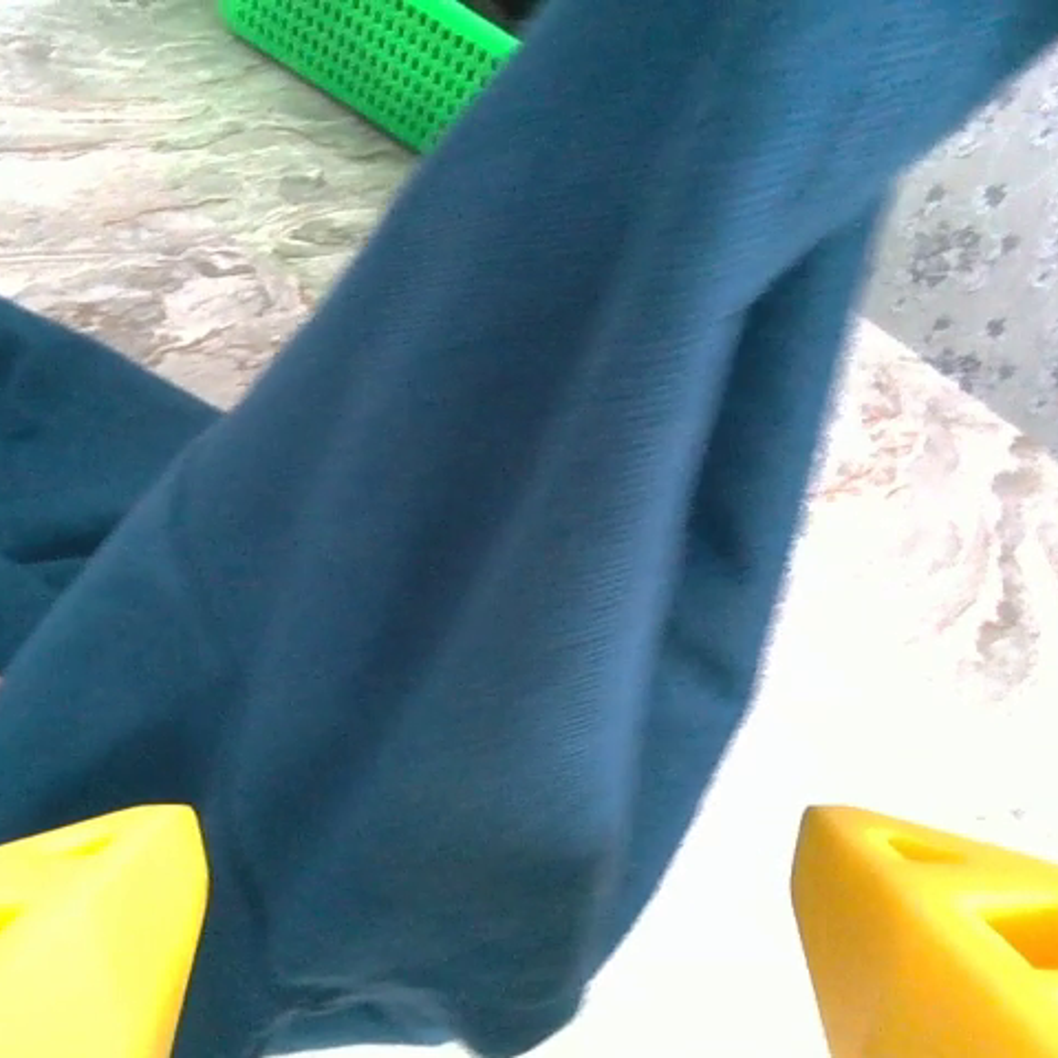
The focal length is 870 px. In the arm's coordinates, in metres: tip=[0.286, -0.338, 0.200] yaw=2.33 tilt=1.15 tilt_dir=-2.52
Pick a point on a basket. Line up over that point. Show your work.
Basket: at (408, 65)
Where the gripper would land: below the picture
Gap right in the picture ≈ -0.016 m
Gap up in the picture ≈ 0.434 m
Picture right, in the arm's axes = (cos(yaw), sin(yaw)) = (cos(2.33), sin(2.33)) = (-0.688, 0.725)
Picture up, in the arm's axes = (-sin(yaw), cos(yaw)) = (-0.725, -0.688)
Move = gap right × picture right + gap up × picture up = -0.016 × (-0.688, 0.725) + 0.434 × (-0.725, -0.688) = (-0.304, -0.310) m
Goal = tip + move = (0.286, -0.338) + (-0.304, -0.310) = (-0.018, -0.648) m
Distance to move = √((-0.304)² + (-0.310)²) = 0.434 m
Lined up already (within 0.02 m)? 0.434 ≥ 0.02, so no
